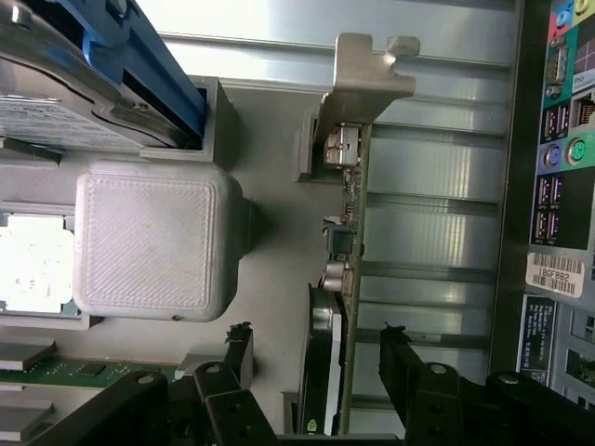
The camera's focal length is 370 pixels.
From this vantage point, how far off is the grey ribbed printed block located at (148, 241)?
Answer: That's 6.3 cm.
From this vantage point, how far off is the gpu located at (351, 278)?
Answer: That's 12.7 cm.
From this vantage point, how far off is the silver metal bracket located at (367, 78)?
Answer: That's 8.3 cm.
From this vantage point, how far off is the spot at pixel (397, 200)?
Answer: That's 21.0 cm.
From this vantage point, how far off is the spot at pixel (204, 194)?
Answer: That's 6.3 cm.
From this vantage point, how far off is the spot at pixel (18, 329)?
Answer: That's 19.9 cm.
